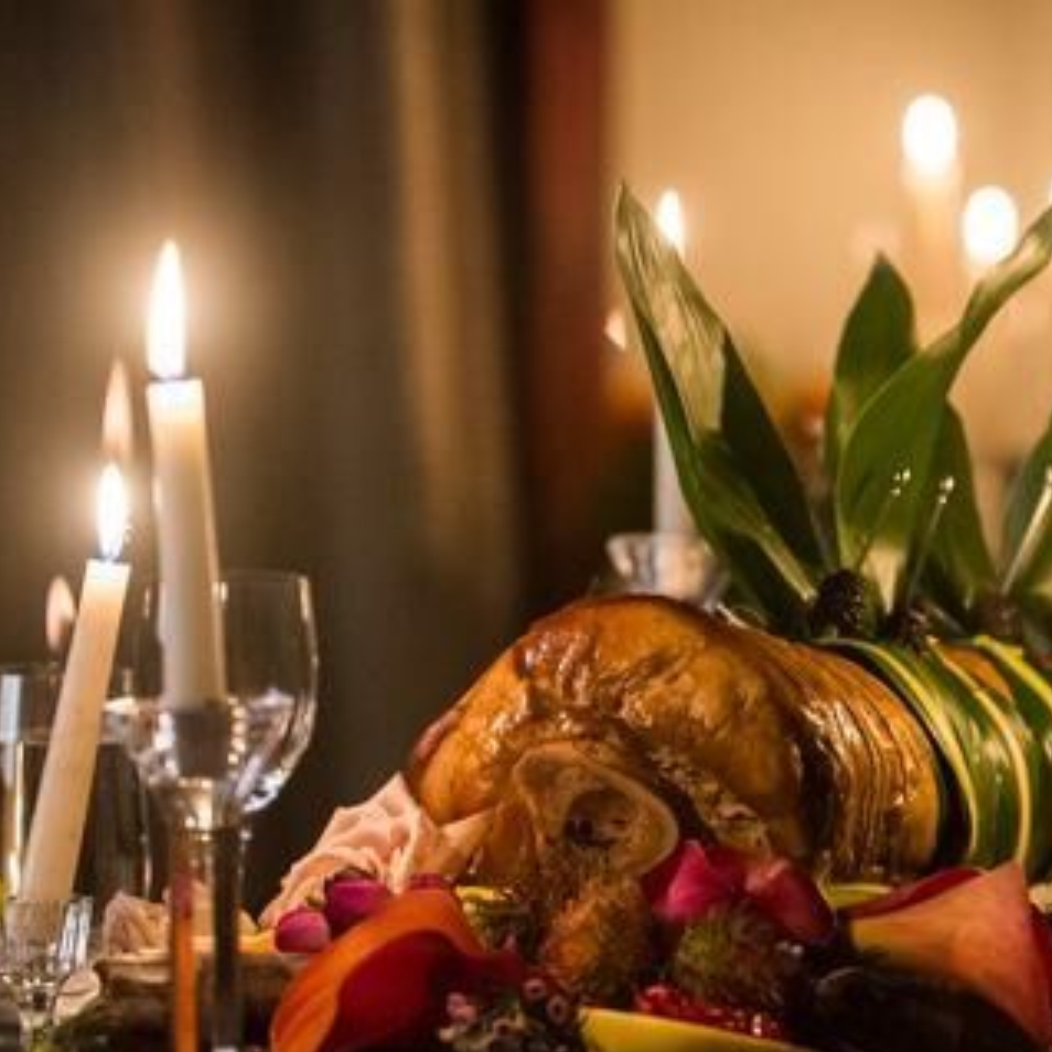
### camera to the tall white candle at [183, 501] longer than camera to pixel [951, 719]?
nope

### Which is nearer in depth, pixel [143, 1017] or pixel [918, 702]?
pixel [143, 1017]

### Estimate the camera's range to pixel [405, 944].
~1.83 m

### Next, the distance between pixel [143, 1017] and the tall white candle at [183, 501].
~0.25 m

### Roughly how far is pixel [405, 944] from pixel [918, 702] in the actual scene?
~0.43 m

